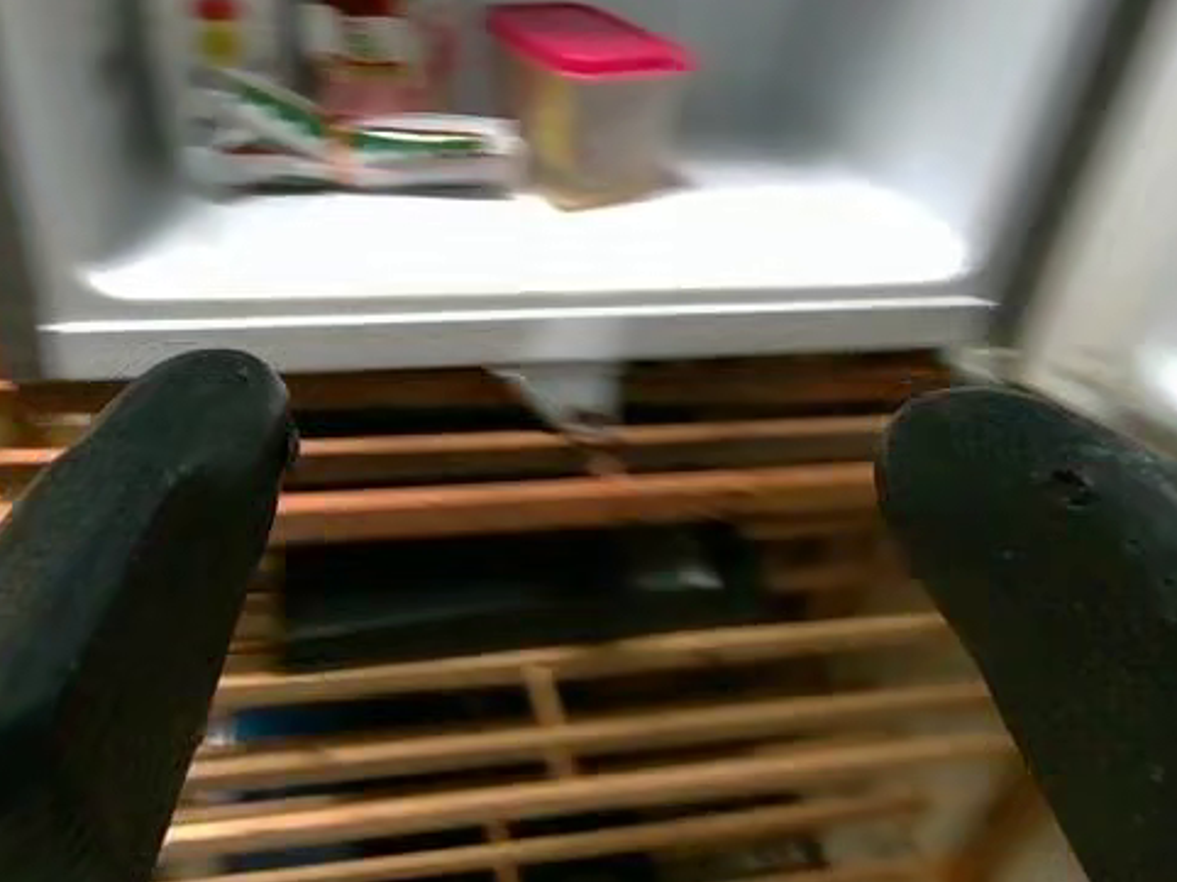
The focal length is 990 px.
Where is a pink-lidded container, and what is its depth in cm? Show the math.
Pixel: (589, 89)
Opposite edges: (513, 107), (678, 99)
Size in pixels = sqrt((678 - 513)^2 + (107 - 99)^2) = 165 px
Actual size ≈ 7.2 cm
Distance = focal length * actual size / size in pixels = 990 * 7.2 / 165 = 43.2 cm
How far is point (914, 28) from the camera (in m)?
0.437
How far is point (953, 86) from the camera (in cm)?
41.6
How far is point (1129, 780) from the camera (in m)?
0.070
